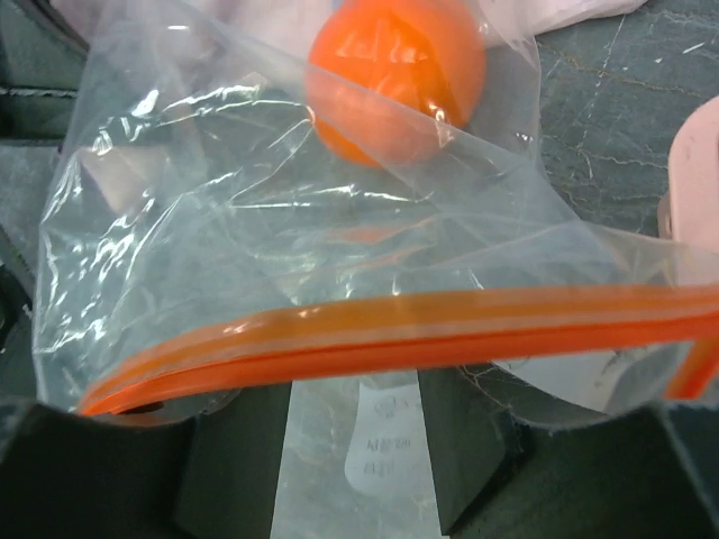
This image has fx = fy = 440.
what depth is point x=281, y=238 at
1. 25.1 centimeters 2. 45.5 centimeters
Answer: 1
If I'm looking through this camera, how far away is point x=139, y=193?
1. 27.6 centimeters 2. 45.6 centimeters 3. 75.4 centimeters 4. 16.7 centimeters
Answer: 1
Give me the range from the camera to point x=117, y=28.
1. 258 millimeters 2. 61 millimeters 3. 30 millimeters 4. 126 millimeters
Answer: 1
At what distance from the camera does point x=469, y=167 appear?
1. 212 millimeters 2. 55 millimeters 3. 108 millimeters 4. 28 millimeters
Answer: 1
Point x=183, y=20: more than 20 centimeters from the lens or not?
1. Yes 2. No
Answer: 1
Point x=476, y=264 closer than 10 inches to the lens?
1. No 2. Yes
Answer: 2
